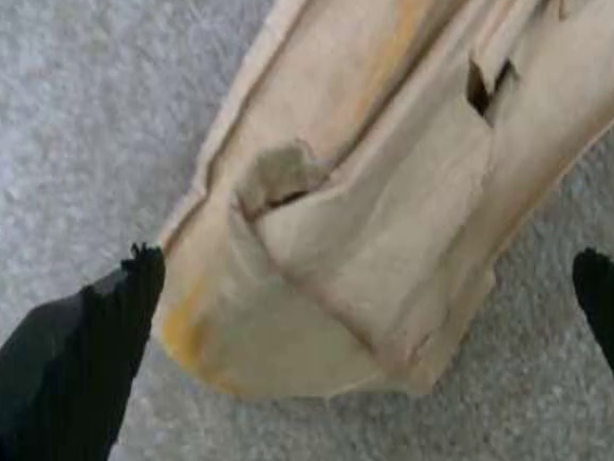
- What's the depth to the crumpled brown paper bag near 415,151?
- 5.2 in or so.
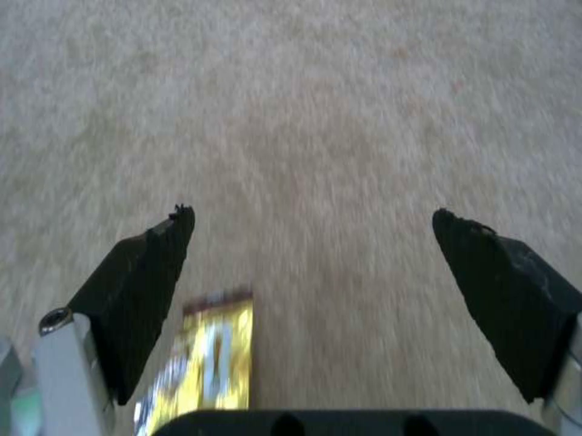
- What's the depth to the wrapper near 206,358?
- 7.0 in or so.
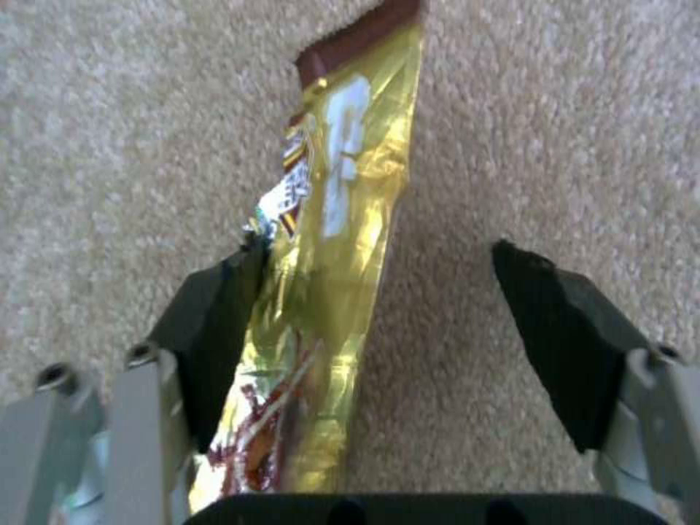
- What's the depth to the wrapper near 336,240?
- 4.8 in or so.
